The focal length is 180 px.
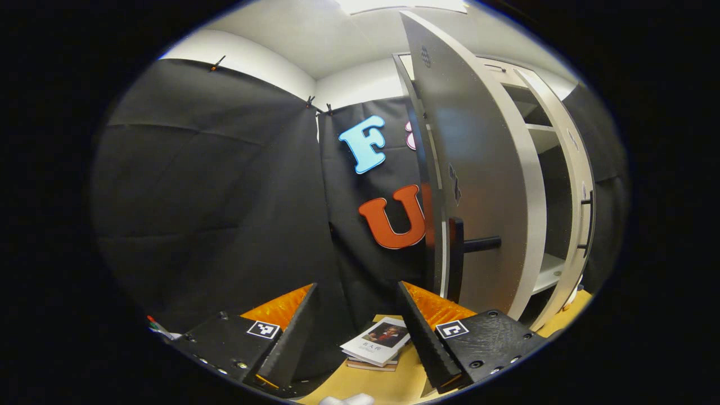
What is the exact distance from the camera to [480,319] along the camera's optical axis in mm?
61

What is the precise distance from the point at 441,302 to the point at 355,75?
6.105ft

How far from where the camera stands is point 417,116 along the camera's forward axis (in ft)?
1.018

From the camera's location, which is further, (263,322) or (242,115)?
(242,115)

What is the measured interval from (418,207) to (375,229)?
0.853 ft

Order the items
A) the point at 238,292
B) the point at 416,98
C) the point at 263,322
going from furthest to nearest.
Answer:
the point at 238,292
the point at 416,98
the point at 263,322

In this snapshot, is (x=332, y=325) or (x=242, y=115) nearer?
(x=242, y=115)

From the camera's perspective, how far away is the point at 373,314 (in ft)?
3.246

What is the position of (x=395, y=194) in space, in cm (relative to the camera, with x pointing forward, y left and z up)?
(90.4, -15.7, 6.6)

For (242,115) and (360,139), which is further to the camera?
(360,139)

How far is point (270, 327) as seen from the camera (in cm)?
6.3

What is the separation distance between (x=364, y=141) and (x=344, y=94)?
2.674 feet

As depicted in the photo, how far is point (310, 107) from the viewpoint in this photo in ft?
2.813

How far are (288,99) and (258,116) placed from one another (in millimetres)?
234

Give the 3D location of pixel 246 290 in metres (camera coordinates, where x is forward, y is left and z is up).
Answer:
(0.477, 0.419, -0.342)

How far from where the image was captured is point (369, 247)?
3.154ft

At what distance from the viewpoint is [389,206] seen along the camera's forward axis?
3.026 ft

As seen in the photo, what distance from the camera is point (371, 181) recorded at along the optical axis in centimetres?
93.7

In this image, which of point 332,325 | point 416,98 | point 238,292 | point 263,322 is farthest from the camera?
point 332,325

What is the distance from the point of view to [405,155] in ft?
2.871

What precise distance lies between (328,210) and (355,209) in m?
0.153

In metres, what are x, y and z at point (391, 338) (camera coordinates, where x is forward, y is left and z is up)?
(0.469, -0.099, -0.530)

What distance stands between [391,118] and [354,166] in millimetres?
365
